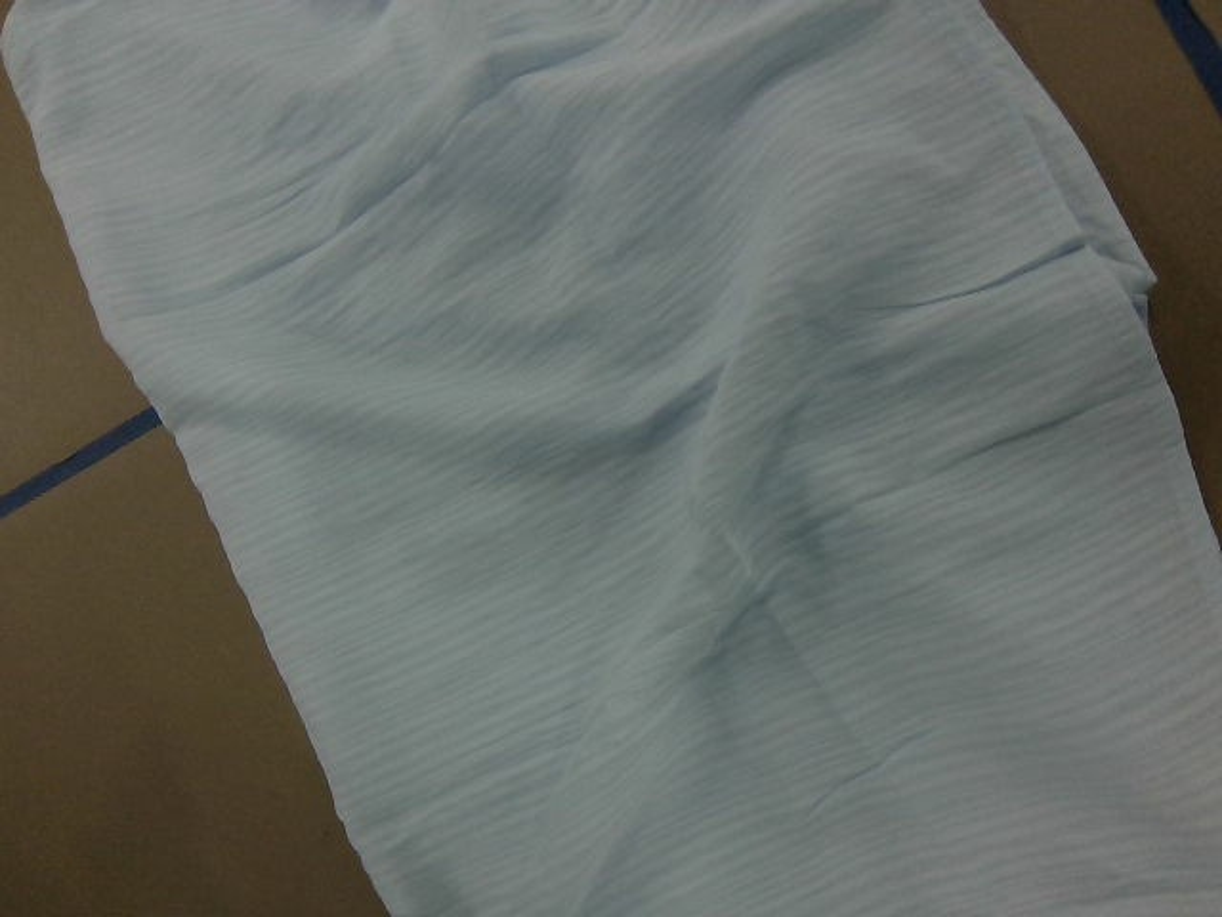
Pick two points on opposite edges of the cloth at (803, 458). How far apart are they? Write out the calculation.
Actual size ≈ 38.8 cm
Edges: (188, 458), (1186, 458)
Size in the image = 1186 − 188 = 998 px
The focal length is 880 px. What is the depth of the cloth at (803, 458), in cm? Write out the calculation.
Depth = focal length × actual size / size in the image = 880 × 38.8 / 998 = 34.2 cm
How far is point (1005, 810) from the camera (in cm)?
29.1
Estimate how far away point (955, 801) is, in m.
0.296
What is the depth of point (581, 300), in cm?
34.4
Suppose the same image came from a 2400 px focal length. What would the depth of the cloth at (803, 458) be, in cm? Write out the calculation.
Depth = focal length × actual size / size in the image = 2400 × 38.8 / 998 = 93.3 cm
